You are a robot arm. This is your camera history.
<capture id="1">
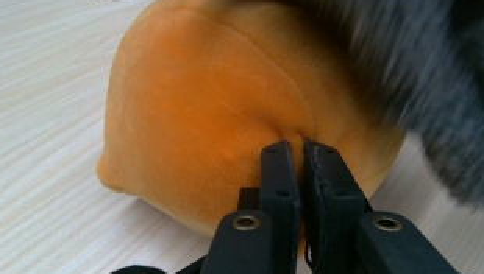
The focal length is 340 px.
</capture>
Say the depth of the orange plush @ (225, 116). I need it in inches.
3.8
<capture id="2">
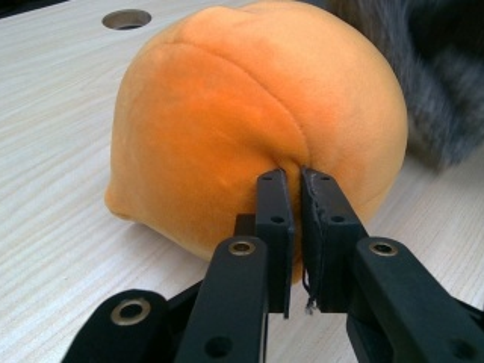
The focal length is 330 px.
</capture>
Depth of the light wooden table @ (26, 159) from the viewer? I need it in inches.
8.5
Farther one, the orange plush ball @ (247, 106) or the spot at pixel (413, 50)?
spot at pixel (413, 50)
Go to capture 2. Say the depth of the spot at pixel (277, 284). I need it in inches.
3.1
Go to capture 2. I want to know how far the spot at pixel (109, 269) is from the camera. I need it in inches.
6.6
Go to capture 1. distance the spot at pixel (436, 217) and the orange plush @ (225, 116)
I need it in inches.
5.5
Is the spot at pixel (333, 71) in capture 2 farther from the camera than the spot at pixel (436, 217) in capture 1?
nope
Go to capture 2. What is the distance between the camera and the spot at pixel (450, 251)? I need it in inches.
6.7
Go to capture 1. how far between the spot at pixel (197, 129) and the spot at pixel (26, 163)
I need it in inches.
6.1
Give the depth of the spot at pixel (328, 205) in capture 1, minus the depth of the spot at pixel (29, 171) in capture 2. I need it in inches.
-5.4
